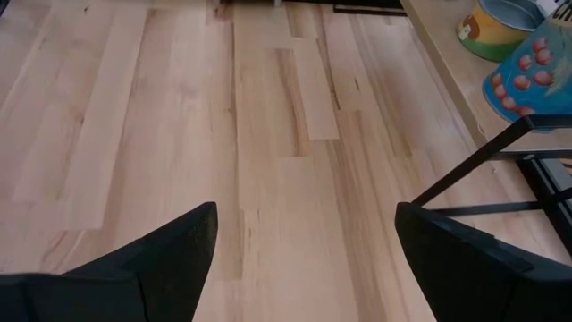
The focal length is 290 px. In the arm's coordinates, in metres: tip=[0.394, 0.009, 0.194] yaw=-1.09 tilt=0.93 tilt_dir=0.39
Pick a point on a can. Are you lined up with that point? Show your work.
Can: pixel (503, 21)
Going straight down, the gripper lands at: (268, 294)
Gap right in the picture ~ 0.183 m
Gap up in the picture ~ 0.197 m
Picture right, in the arm's axes = (cos(yaw), sin(yaw)) = (cos(-1.09), sin(-1.09)) = (0.462, -0.887)
Picture up, in the arm's axes = (-sin(yaw), cos(yaw)) = (0.887, 0.462)
Move = gap right * picture right + gap up * picture up = 0.183 * (0.462, -0.887) + 0.197 * (0.887, 0.462) = (0.259, -0.071) m
New position = tip + move = (0.394, 0.009) + (0.259, -0.071) = (0.653, -0.062) m
Length of the move = sqrt(0.259**2 + (-0.071)**2) = 0.269 m
Lined up (within 0.02 m)? 0.269 >= 0.02, so no
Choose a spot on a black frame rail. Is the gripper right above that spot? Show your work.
Black frame rail: pixel (552, 191)
Going straight down, the gripper lands at: (268, 294)
Gap right in the picture ~ 0.356 m
Gap up in the picture ~ 0.125 m
Picture right, in the arm's axes = (cos(yaw), sin(yaw)) = (cos(-1.09), sin(-1.09)) = (0.462, -0.887)
Picture up, in the arm's axes = (-sin(yaw), cos(yaw)) = (0.887, 0.462)
Move = gap right * picture right + gap up * picture up = 0.356 * (0.462, -0.887) + 0.125 * (0.887, 0.462) = (0.275, -0.258) m
New position = tip + move = (0.394, 0.009) + (0.275, -0.258) = (0.669, -0.249) m
Length of the move = sqrt(0.275**2 + (-0.258)**2) = 0.377 m
Lined up (within 0.02 m)? 0.377 >= 0.02, so no
